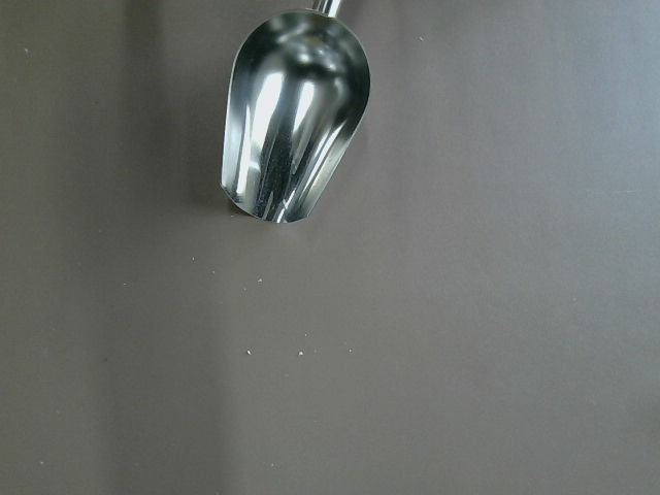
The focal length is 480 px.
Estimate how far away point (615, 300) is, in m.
0.381
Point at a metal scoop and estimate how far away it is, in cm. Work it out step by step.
Location: (299, 88)
Endpoints: (228, 101), (360, 117)
Apparent span = √((360 - 228)² + (117 - 101)²) = 133 px
Real span ≈ 9.2 cm
Distance from the camera = focal length × real span / apparent span = 480 × 9.2 / 133 = 33.2 cm
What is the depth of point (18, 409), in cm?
35.1
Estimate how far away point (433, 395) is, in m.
0.371
